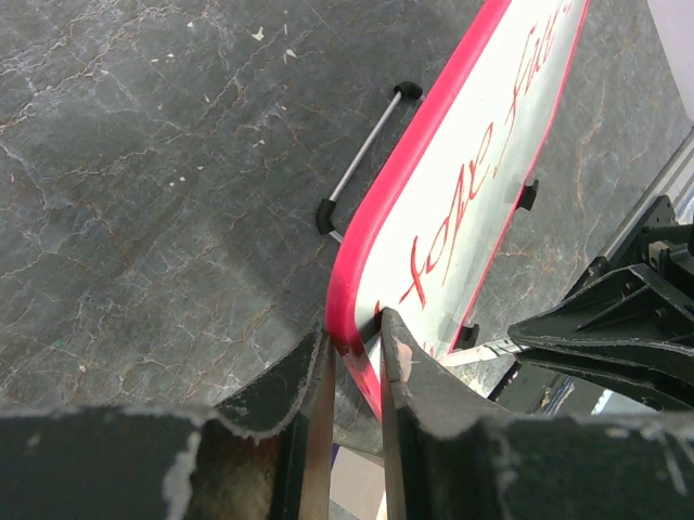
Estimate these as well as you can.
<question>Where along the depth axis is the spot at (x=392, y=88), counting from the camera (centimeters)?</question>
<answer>~38.5 centimeters</answer>
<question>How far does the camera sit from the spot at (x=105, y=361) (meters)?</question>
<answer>~0.264 meters</answer>
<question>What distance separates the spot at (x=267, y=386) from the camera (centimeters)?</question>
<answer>~8.7 centimeters</answer>
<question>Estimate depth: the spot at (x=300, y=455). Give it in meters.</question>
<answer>~0.056 meters</answer>
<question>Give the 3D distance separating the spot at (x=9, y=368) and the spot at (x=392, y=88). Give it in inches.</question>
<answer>~12.6 inches</answer>
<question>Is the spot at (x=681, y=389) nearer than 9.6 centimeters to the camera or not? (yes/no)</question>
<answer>no</answer>
